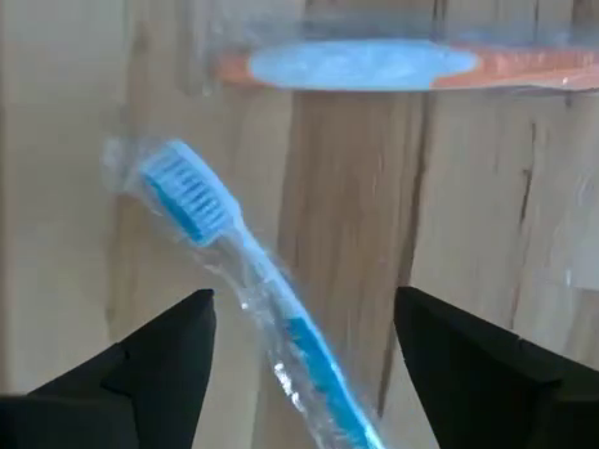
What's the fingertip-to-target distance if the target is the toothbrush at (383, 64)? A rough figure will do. Estimated at 7 cm.
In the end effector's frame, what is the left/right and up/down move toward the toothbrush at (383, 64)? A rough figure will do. The gripper should go 2 cm right and 6 cm up.
